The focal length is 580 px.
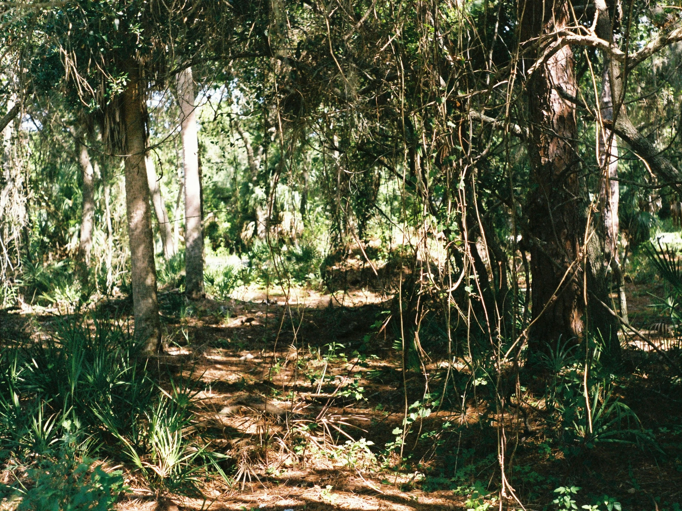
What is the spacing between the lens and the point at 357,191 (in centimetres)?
736

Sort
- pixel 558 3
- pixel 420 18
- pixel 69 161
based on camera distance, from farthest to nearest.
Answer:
pixel 69 161
pixel 558 3
pixel 420 18

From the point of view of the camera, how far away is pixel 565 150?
5885 mm

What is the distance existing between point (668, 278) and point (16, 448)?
5915 millimetres

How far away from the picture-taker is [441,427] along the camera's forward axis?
17.6 feet

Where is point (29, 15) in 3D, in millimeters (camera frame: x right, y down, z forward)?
(-2790, -2150, 5221)

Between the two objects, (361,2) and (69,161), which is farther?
(69,161)

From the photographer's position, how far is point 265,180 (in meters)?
5.84

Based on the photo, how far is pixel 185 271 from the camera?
11.6m

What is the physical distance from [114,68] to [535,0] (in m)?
4.41

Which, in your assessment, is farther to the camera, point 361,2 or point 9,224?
point 9,224

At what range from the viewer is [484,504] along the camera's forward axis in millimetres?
4004

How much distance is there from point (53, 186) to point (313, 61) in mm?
14972

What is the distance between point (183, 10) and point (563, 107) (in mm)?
3924

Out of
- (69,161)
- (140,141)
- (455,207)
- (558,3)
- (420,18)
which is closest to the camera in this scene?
(420,18)

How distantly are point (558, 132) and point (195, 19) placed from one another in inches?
145

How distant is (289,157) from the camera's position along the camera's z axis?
15.5 ft

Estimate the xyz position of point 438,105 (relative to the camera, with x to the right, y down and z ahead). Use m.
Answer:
(0.61, -0.94, 3.62)

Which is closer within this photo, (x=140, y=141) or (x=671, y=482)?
(x=671, y=482)

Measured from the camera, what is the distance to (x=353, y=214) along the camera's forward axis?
7.67m

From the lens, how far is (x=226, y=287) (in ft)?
37.2

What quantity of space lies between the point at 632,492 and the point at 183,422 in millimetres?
3449

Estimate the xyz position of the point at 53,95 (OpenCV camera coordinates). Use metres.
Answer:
(-3.14, -1.75, 6.36)
